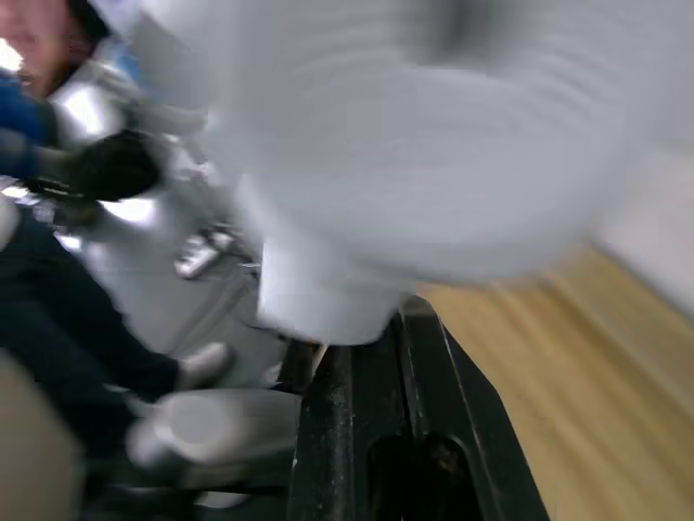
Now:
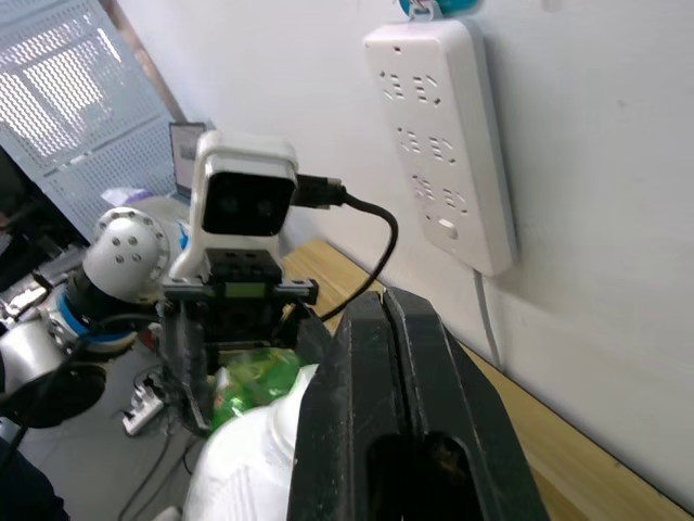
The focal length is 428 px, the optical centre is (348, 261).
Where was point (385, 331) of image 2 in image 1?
on the gripper
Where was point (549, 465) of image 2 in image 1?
[634, 336]
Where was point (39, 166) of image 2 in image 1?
out of view
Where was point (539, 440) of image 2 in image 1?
[627, 311]
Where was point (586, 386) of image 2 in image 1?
out of view
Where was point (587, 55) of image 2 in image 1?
out of view
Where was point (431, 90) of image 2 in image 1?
out of view
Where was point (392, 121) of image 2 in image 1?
out of view
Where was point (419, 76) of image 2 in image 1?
out of view
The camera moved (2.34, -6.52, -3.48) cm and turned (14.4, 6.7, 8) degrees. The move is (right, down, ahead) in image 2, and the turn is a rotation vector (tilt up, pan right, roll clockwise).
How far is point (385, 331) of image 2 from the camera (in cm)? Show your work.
Match in image 1: it moves with the camera, so can't triangulate
Estimated depth: about 7.7 cm
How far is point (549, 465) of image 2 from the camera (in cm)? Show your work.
Match in image 1: (634, 336)
Lens distortion: small
With the camera's turn undone = (634, 336) rotated by (-14.4, -6.7, -8) degrees = (597, 406)
Shift in y = 406 - 465 = -59 px
Pixels from centre = 406 - 261 = 145 px
Depth = (focal length * move down - pixels from centre * move ahead) / shift = (428 * (-6.52) - 145 * (-3.48)) / (-59) = (-2790.56 - (-504.6)) / (-59) = -2285.96 / (-59) = 38.7 cm
